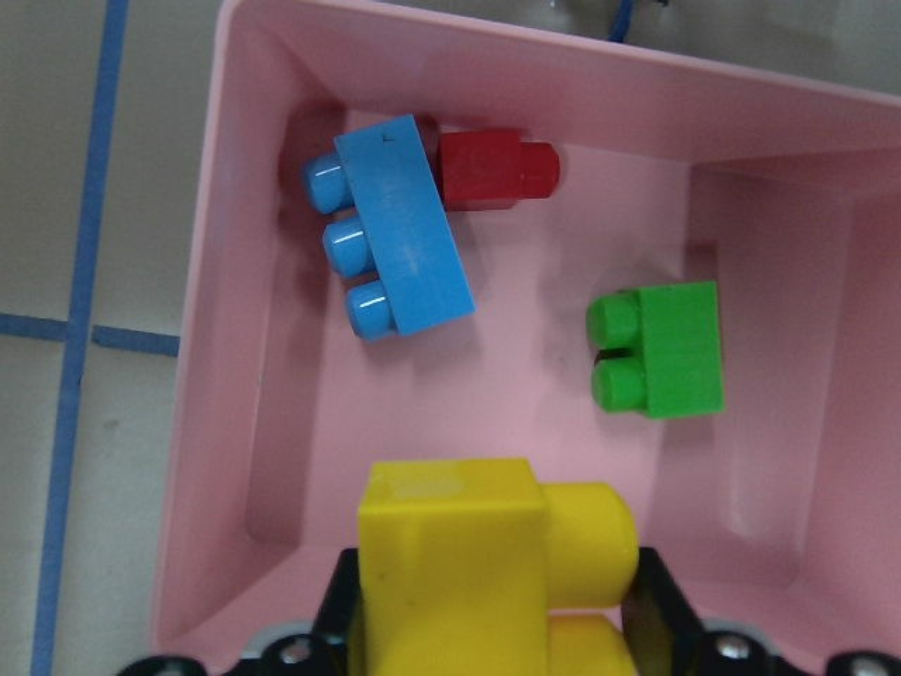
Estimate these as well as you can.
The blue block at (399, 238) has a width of 2 inches.
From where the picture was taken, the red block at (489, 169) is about 11 inches away.
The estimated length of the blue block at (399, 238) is 3 inches.
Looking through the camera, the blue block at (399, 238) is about 11 inches away.
